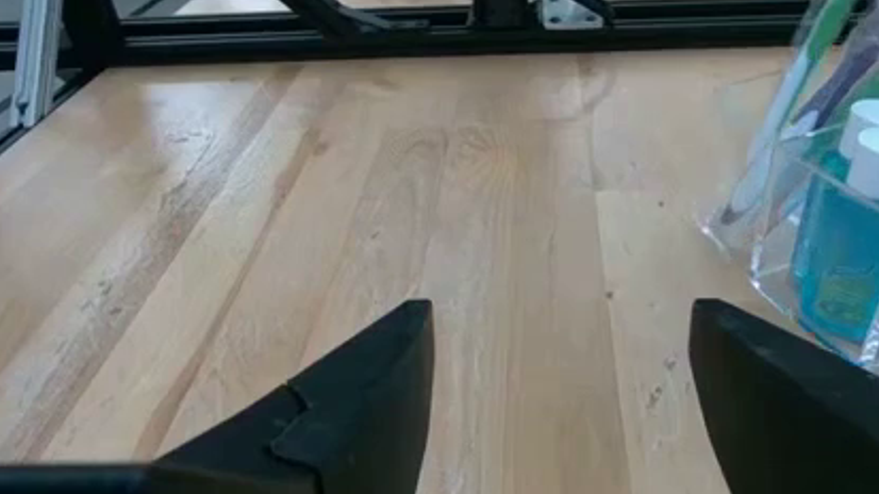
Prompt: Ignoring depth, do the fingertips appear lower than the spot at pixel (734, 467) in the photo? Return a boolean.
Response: false

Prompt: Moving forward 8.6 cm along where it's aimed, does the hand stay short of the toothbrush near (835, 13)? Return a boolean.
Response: true

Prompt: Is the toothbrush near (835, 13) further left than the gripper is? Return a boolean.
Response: false

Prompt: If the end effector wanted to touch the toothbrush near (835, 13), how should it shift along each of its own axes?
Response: 13.8 cm to the right, 3.0 cm up, 21.3 cm forward

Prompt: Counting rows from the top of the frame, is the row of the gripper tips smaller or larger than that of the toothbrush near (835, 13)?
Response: larger

